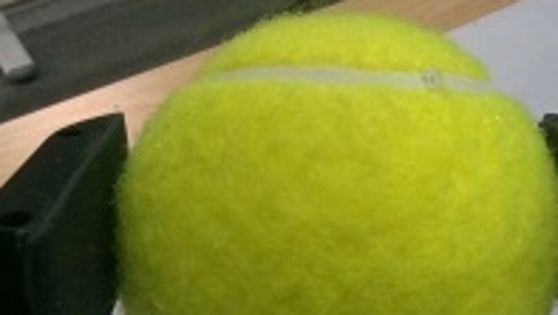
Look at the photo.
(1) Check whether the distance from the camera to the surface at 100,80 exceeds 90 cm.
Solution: Yes.
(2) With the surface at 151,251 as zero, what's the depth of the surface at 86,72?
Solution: Compared with the surface at 151,251, the surface at 86,72 is farther from the lens by 152.6 cm.
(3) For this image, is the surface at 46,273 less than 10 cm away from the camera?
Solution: Yes.
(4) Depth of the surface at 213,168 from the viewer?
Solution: Relative to the camera, the surface at 213,168 sits at a depth of 6.4 cm.
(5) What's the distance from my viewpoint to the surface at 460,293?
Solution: The camera's distance to the surface at 460,293 comes out to 6.1 cm.
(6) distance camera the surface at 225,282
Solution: The distance from the camera to the surface at 225,282 is 6.2 cm.
